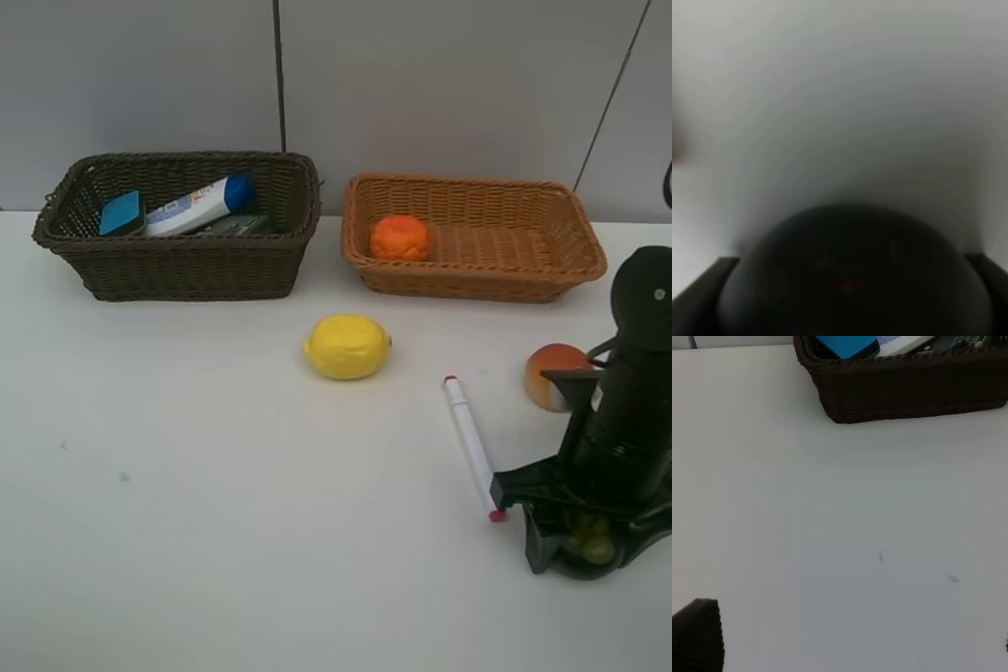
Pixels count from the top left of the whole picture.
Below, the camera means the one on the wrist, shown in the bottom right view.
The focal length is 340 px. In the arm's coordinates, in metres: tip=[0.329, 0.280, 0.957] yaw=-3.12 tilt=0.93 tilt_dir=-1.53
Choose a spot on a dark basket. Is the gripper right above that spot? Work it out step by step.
Dark basket: pixel (919, 388)
Where the gripper would land: (853, 671)
Offset right in the picture: about 0.089 m
Offset up in the picture: about 0.327 m
Picture right, in the arm's axes = (cos(yaw), sin(yaw)) = (cos(-3.12), sin(-3.12)) = (-1.000, -0.022)
Picture up, in the arm's axes = (-sin(yaw), cos(yaw)) = (0.022, -1.000)
Move = offset right * picture right + offset up * picture up = 0.089 * (-1.000, -0.022) + 0.327 * (0.022, -1.000) = (-0.082, -0.329) m
Goal = tip + move = (0.329, 0.280) + (-0.082, -0.329) = (0.247, -0.049) m
Distance to move = sqrt((-0.082)^2 + (-0.329)^2) = 0.339 m
Lined up (within 0.02 m)? 0.339 >= 0.02, so no
